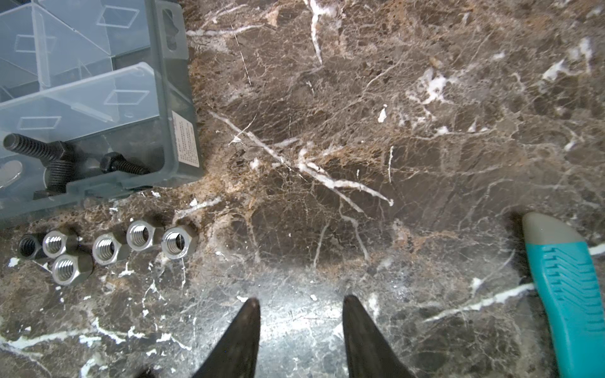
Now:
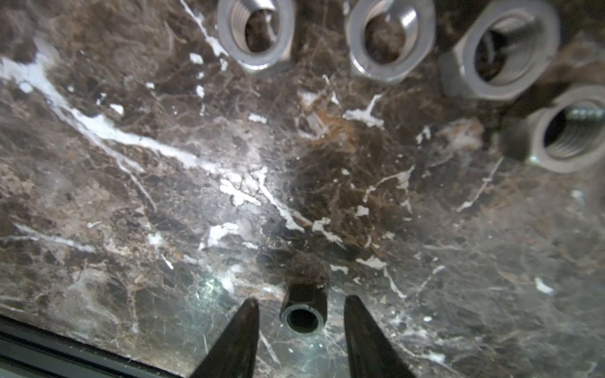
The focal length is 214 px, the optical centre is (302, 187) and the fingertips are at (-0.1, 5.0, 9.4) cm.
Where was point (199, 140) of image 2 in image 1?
[66, 322]
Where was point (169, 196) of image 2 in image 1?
[57, 362]
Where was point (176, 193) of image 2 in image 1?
[60, 358]
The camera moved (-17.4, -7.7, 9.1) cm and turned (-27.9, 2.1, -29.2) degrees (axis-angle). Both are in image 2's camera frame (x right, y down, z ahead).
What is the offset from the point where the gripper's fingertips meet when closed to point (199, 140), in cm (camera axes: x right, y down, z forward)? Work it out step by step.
In image 1: (66, 322)
Lens distortion: small
Corrected for the turn = (66, 322) rotated by (27.9, -2.1, 29.2) degrees = (48, 83)
Disparity in x = 48 - 199 = -151 px
Pixels from centre = 48 - 302 = -254 px
Depth = (focal length · move right - pixels from centre · move ahead) / disparity = (214 · (-17.4) - (-254) · 9.1) / (-151) = (-3723.6 - (-2311.4)) / (-151) = -1412.2 / (-151) = 9.4 cm
Right of the camera ≈ -4.5 cm
Down from the camera ≈ -1.9 cm
From the fingertips = (right, down, depth) - fingertips = (-4.5, -1.9, 9.4) - (-0.1, 5.0, 9.4) = (-4.4, -6.9, 0.0) cm
Between the fingers? no
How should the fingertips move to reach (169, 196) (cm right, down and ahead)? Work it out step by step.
In image 1: (57, 362)
Lens distortion: small
Corrected for the turn = (57, 362) rotated by (27.9, -2.1, 29.2) degrees = (41, 115)
Disparity in x = 41 - 169 = -128 px
Pixels from centre = 41 - 302 = -261 px
Depth = (focal length · move right - pixels from centre · move ahead) / disparity = (214 · (-17.4) - (-261) · 9.1) / (-128) = (-3723.6 - (-2375.1)) / (-128) = -1348.5 / (-128) = 10.5 cm
Right of the camera = (x - centre x) · depth / focal length = (169 - 302) · 10.5 / 214 = -6.5 cm
Down from the camera = (y - centre y) · depth / focal length = (196 - 187) · 10.5 / 214 = 0.4 cm
From the fingertips = (right, down, depth) - fingertips = (-6.5, 0.4, 10.5) - (-0.1, 5.0, 9.4) = (-6.4, -4.6, 1.1) cm
Between the fingers? no
